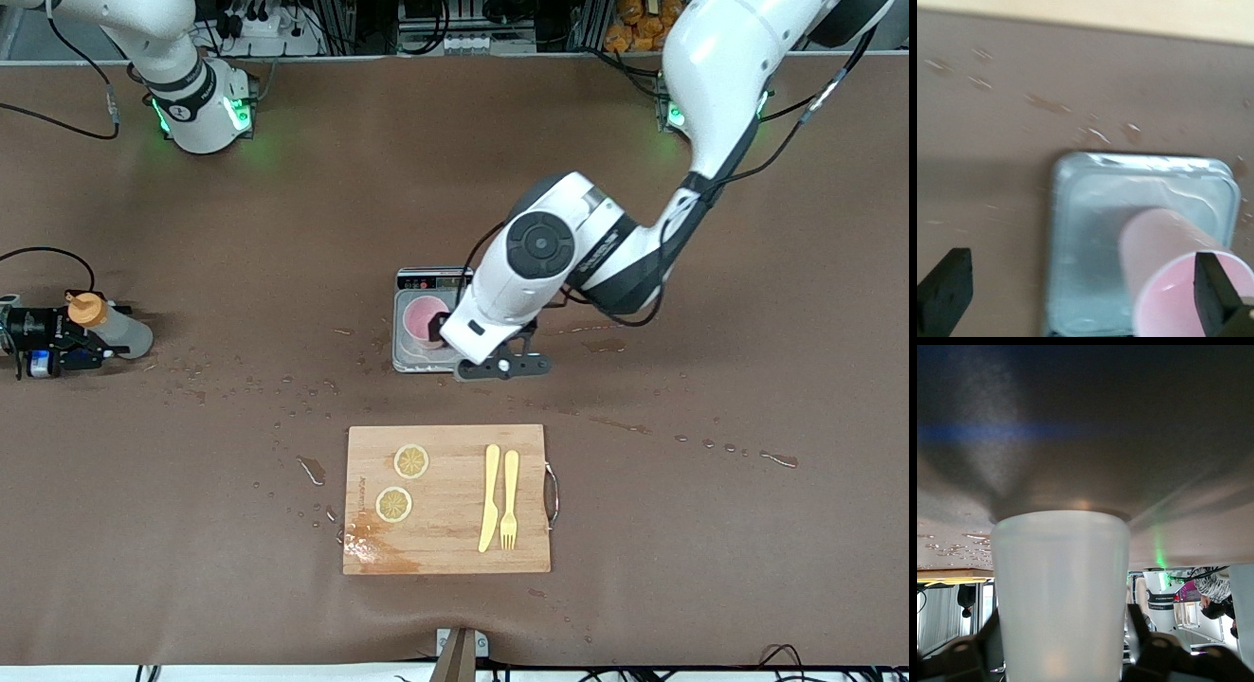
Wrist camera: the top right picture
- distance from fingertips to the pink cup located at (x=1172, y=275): 7.8 centimeters
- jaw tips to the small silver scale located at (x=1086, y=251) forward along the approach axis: 12.2 centimeters
